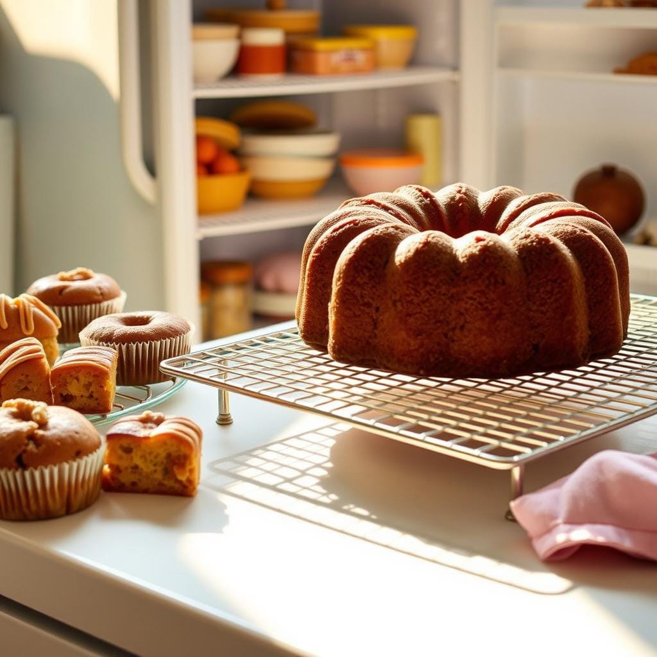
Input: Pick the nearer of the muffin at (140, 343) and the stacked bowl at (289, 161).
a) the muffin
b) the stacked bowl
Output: a)
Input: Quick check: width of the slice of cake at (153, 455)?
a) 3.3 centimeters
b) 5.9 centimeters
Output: b)
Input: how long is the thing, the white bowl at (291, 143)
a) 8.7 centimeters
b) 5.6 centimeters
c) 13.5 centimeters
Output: c)
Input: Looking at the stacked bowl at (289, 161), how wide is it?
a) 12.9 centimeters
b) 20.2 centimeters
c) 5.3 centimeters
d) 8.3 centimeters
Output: a)
